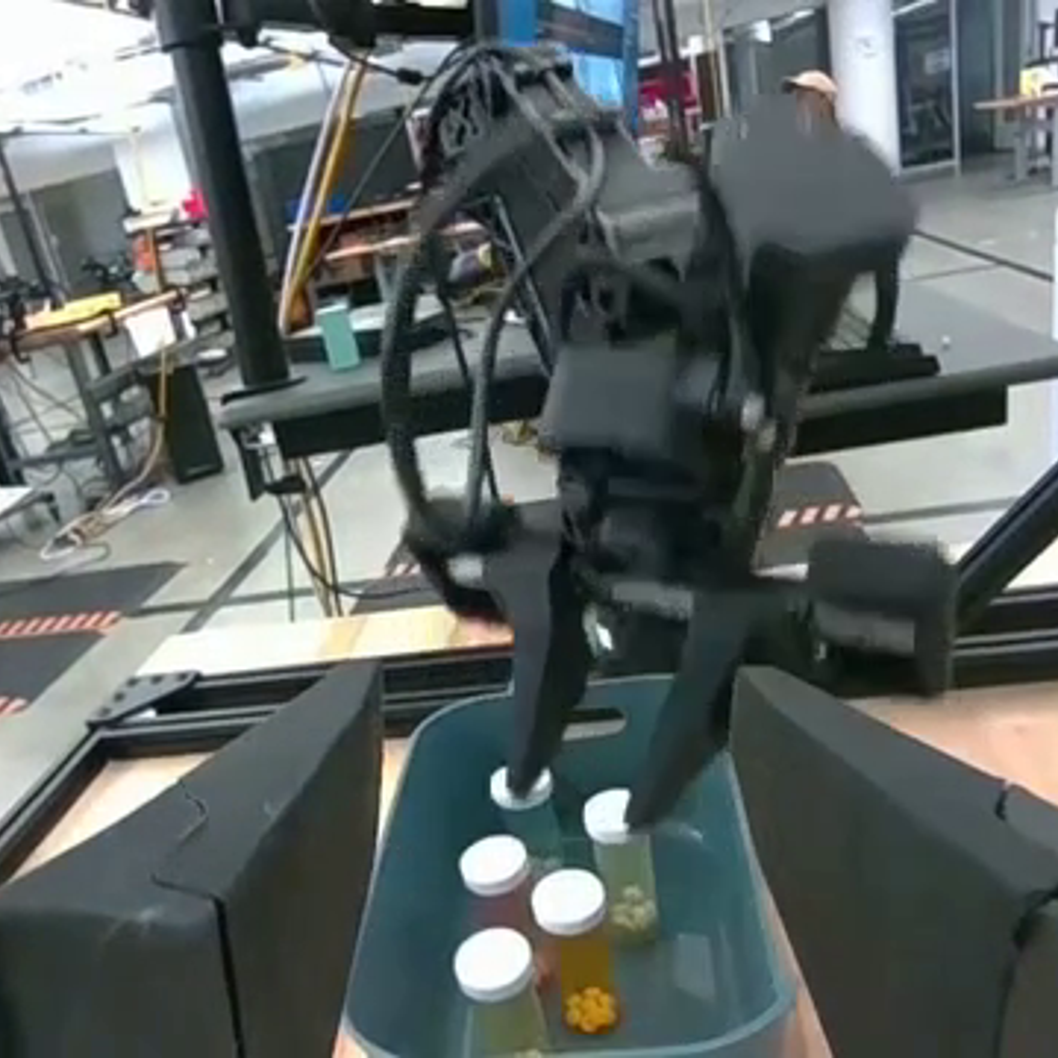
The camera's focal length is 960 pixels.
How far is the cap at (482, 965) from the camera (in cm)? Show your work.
Real span ~ 2.8 cm
Opposite edges: (454, 965), (533, 965)
Span in the image = 533 - 454 = 79 px
Depth = focal length * real span / span in the image = 960 * 2.8 / 79 = 34.0 cm
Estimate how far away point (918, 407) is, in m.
0.92
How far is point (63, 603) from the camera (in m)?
3.43
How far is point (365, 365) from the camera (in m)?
1.01
